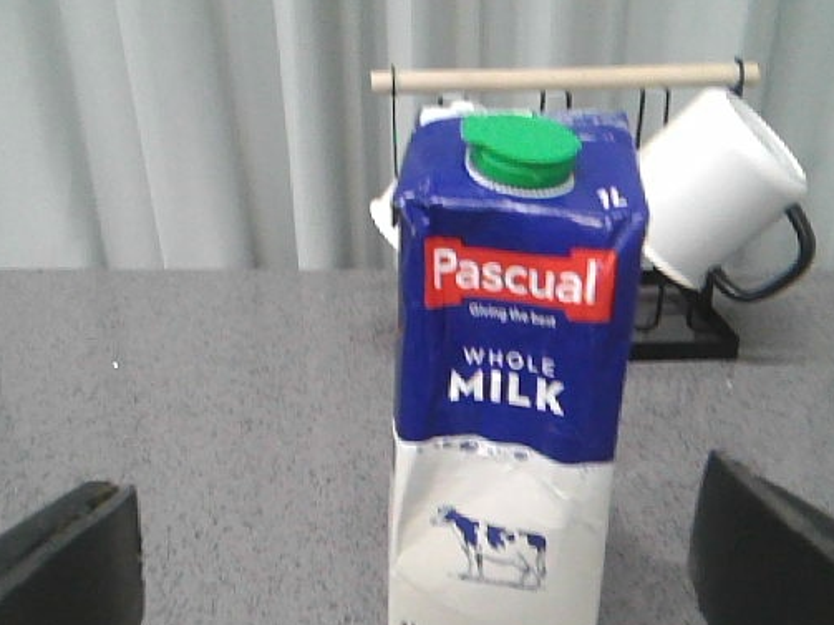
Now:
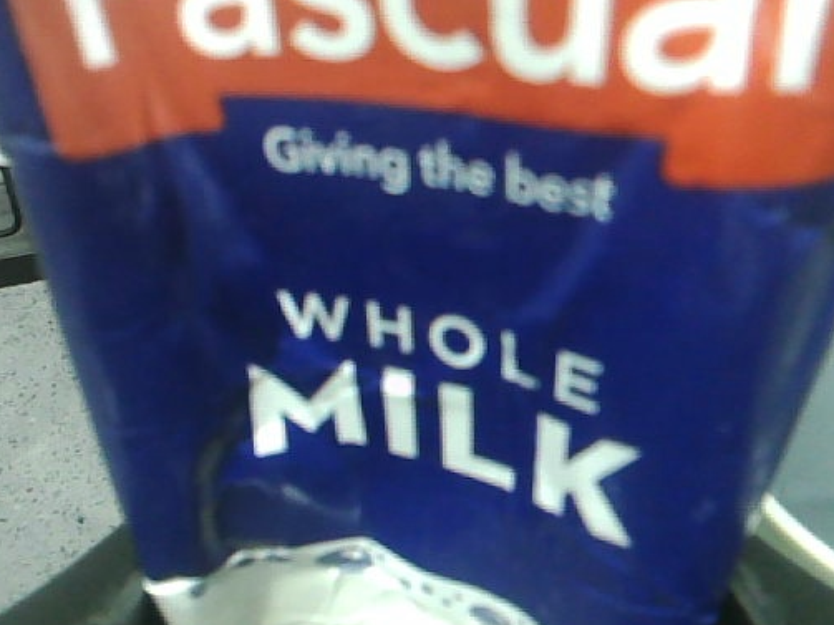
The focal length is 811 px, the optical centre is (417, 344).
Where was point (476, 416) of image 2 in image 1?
moved
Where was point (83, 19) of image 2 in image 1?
moved
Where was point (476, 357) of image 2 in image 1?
moved
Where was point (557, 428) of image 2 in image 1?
moved
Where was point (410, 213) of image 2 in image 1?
moved
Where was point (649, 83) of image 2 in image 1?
moved
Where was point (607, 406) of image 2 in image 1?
moved
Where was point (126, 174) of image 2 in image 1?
moved
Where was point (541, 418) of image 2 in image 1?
moved
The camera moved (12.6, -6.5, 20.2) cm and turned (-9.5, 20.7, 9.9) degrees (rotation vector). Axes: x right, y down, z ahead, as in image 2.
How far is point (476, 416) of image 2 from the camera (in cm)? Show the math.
Match in image 1: it moved, so can't triangulate
Depth ≈ 7.2 cm
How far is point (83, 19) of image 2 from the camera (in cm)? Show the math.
Match in image 1: it moved, so can't triangulate
Depth ≈ 5.6 cm
